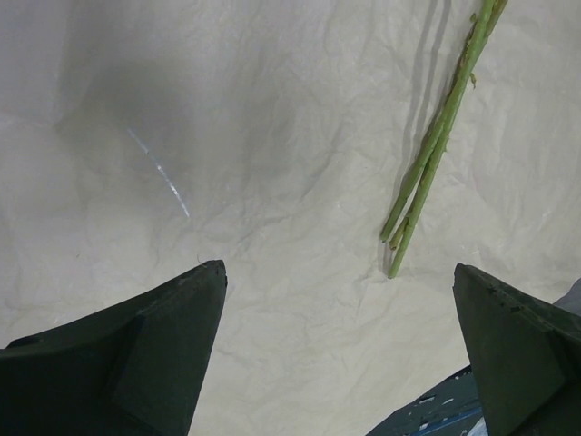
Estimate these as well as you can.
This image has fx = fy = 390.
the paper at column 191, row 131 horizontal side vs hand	Left.
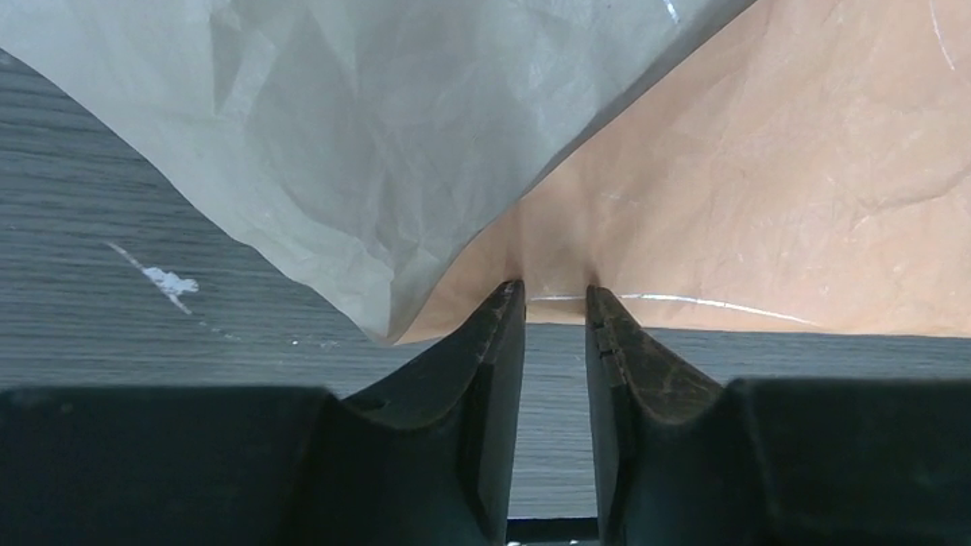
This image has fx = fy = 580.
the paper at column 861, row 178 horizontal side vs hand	Right.
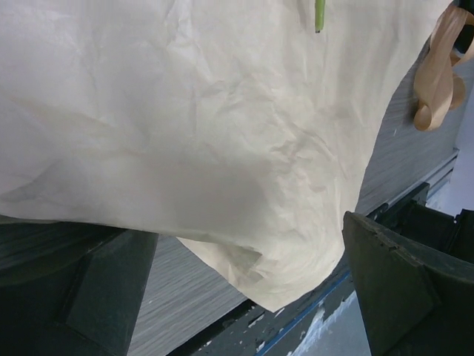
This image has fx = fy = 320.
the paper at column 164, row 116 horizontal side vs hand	Left.
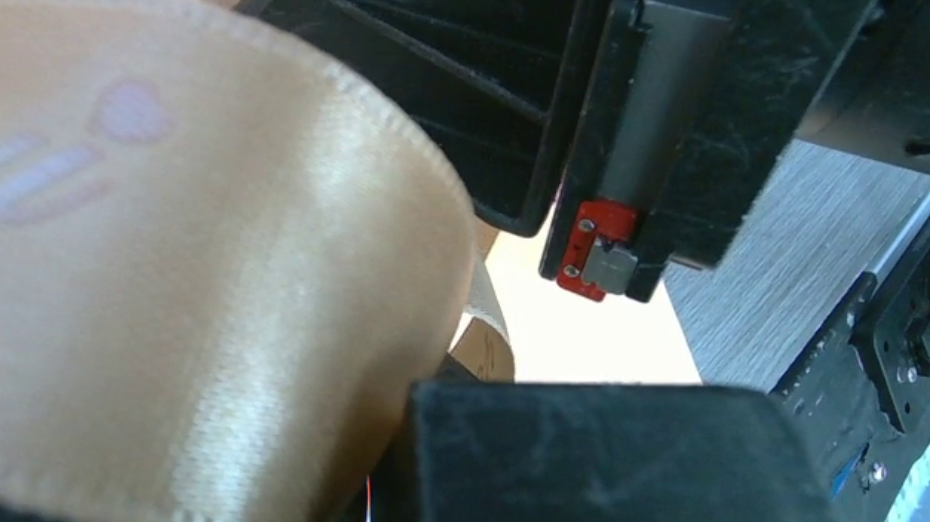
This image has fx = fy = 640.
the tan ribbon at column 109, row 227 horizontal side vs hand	Left.
